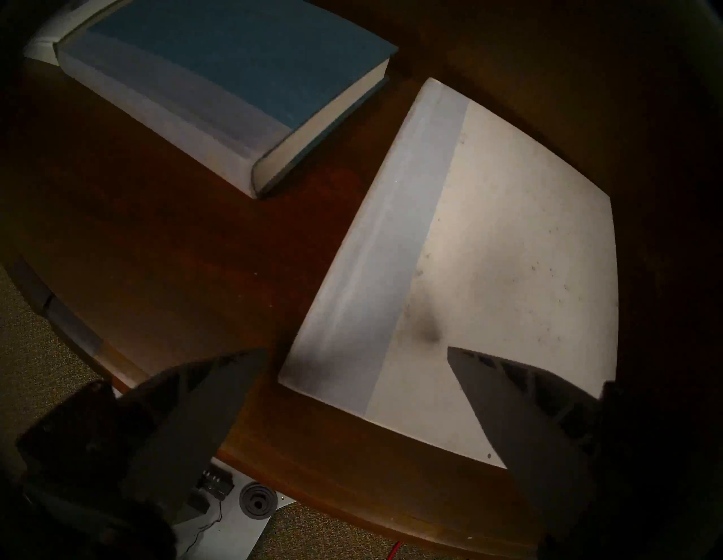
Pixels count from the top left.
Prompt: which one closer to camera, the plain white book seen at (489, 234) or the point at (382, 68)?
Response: the plain white book seen at (489, 234)

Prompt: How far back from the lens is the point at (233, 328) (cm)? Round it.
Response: 13 cm

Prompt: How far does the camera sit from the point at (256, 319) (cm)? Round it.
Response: 13 cm

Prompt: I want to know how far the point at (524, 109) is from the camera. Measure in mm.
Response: 198 mm

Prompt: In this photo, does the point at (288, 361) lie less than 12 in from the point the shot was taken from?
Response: yep

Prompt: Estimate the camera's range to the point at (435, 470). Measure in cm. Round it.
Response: 13 cm

